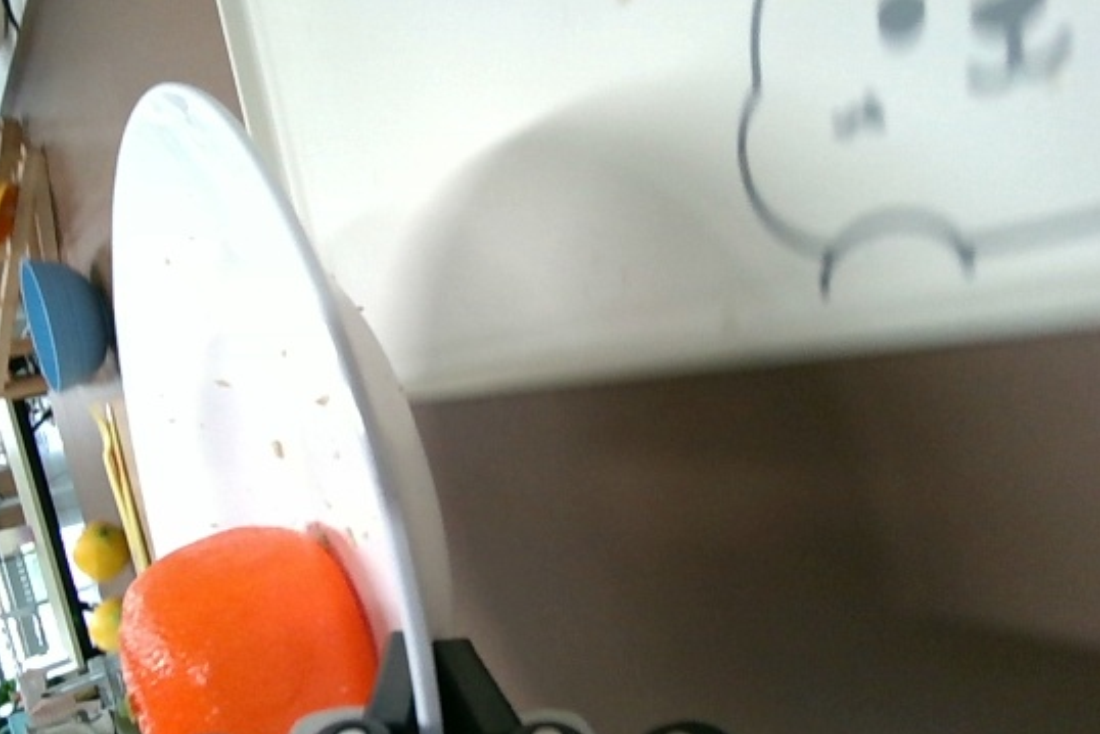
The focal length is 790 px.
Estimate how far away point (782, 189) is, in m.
0.17
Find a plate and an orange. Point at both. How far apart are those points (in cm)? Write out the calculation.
Plate: pixel (270, 416), depth ≈ 22.8 cm
Orange: pixel (242, 634), depth ≈ 18.1 cm
Offset across the image ≈ 4.9 cm
Depth offset = 22.8 - 18.1 = 4.7 cm
Straight-line distance = √(offset across the image² + depth offset²) = √(4.9² + 4.7²) = 6.8 cm
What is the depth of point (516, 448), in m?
0.28
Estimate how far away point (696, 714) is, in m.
0.23
